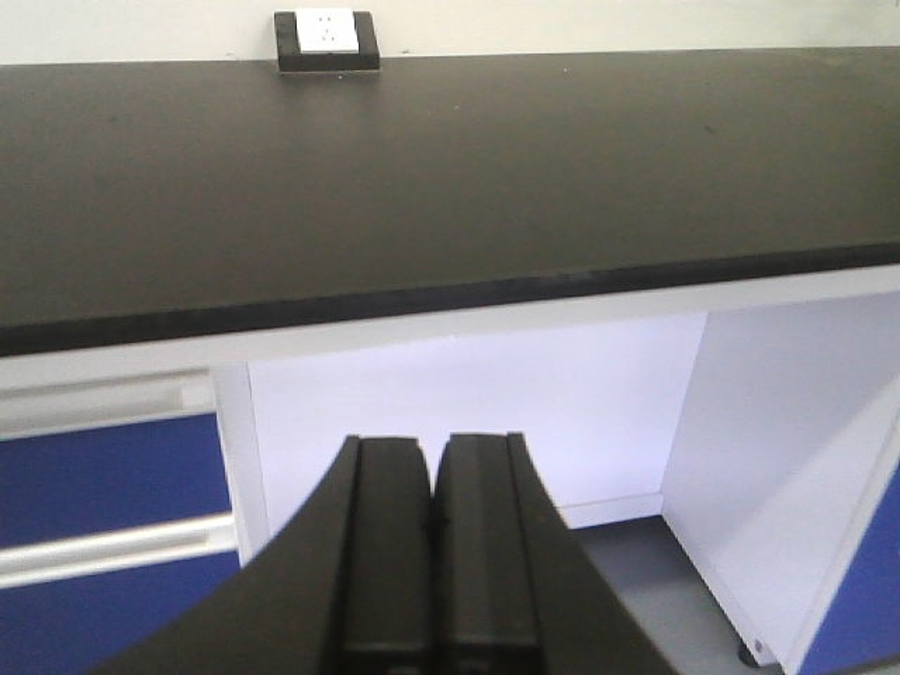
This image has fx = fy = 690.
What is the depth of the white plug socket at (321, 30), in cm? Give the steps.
True size ≈ 8.4 cm
Edges: (297, 30), (355, 30)
Size in the image = 355 − 297 = 58 px
Distance from the camera = focal length × true size ÷ size in the image = 690 × 8.4 ÷ 58 = 99.9 cm
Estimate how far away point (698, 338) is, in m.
1.086
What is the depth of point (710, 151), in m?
0.759
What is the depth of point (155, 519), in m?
0.568
